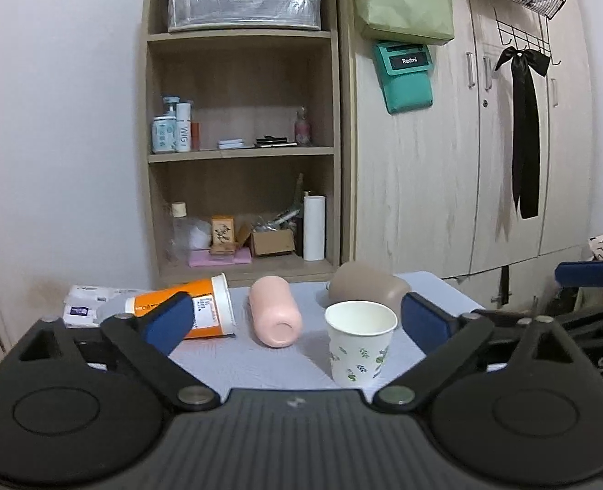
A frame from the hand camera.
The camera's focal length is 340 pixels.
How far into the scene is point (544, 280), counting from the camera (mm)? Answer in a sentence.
From the lens, point (544, 280) is about 1104 mm away.
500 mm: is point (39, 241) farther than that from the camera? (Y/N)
Y
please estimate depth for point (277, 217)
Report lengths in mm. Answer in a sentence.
Point (277, 217) has a depth from the camera of 1102 mm.
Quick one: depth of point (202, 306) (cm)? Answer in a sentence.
The depth of point (202, 306) is 40 cm.
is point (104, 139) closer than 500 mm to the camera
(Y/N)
N
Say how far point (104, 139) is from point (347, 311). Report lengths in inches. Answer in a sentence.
Point (104, 139) and point (347, 311) sit about 41 in from each other.
